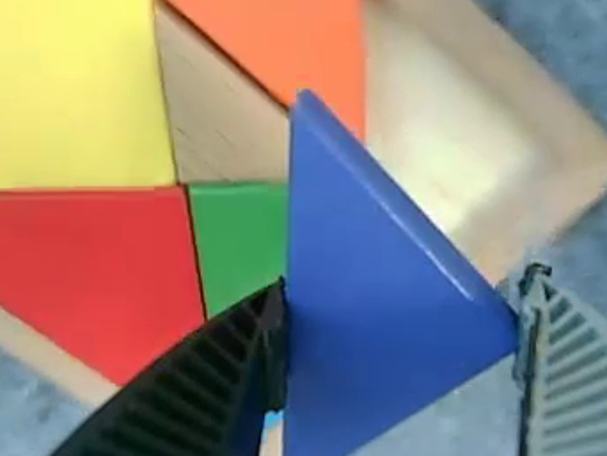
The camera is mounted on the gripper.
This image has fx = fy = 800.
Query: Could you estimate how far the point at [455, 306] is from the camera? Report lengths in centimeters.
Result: Roughly 11.6 centimeters.
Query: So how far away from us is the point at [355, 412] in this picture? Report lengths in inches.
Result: Roughly 5.1 inches.
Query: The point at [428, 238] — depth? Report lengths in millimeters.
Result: Roughly 115 millimeters.
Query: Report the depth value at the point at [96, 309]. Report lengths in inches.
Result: Roughly 6.7 inches.
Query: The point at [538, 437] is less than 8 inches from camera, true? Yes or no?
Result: Yes.
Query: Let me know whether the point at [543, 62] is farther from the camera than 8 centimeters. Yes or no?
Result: Yes.
